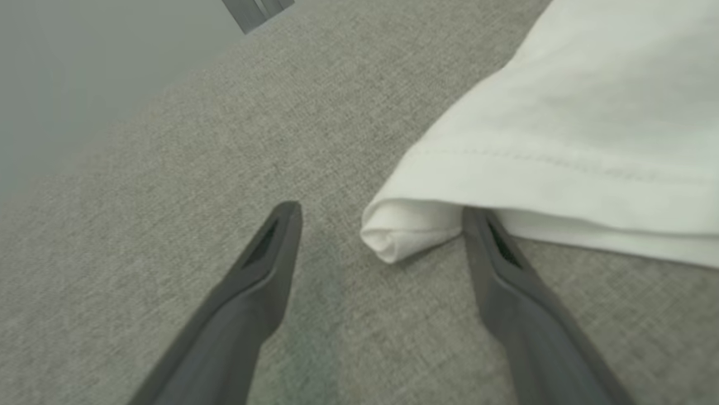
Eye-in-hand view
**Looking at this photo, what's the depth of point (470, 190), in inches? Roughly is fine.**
approx. 3 inches

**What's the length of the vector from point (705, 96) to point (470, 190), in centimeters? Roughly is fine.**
approx. 5 centimeters

